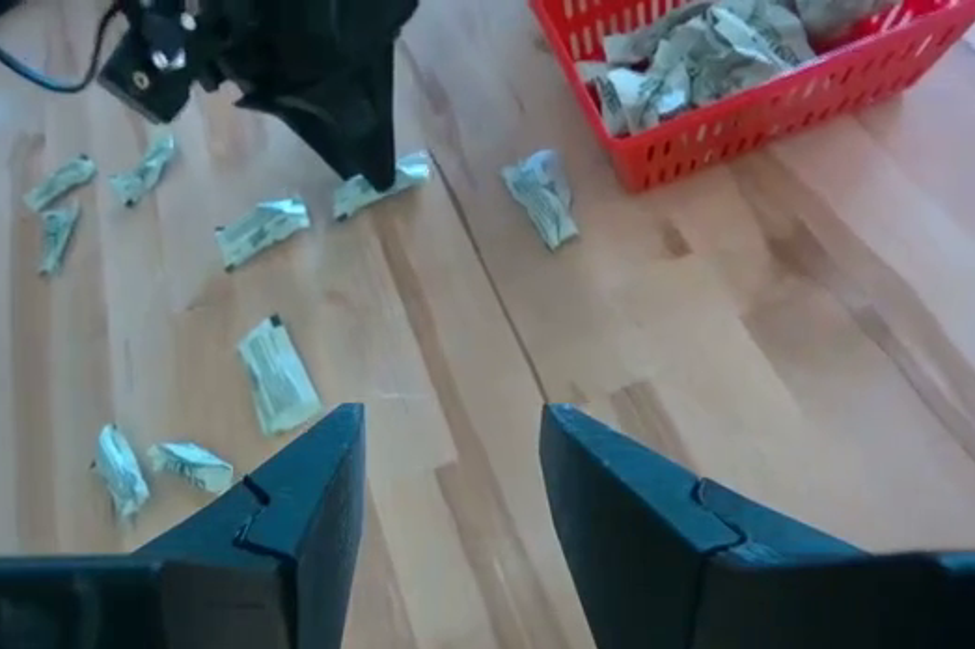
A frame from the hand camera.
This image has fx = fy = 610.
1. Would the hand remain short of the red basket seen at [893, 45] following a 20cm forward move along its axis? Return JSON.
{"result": false}
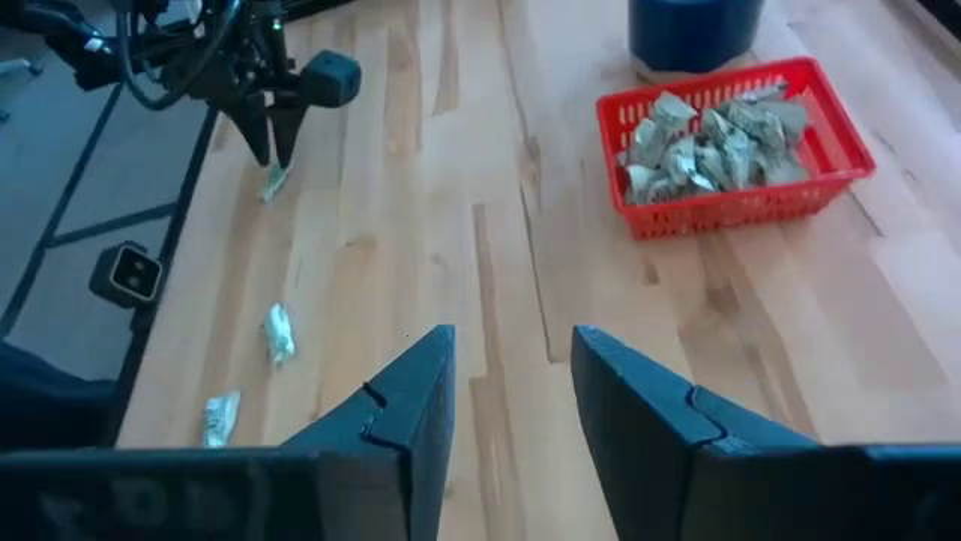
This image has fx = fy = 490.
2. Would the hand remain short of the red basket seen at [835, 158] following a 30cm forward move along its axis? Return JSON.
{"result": false}
